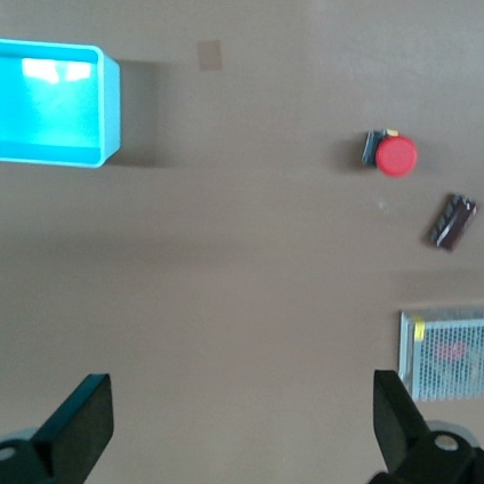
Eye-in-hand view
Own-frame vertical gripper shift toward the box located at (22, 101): up
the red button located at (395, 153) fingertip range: 30.0 centimetres
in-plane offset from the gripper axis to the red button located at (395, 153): 12.3 centimetres right and 9.7 centimetres up
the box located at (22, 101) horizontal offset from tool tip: 25.4 centimetres left
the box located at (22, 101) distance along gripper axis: 31.2 centimetres
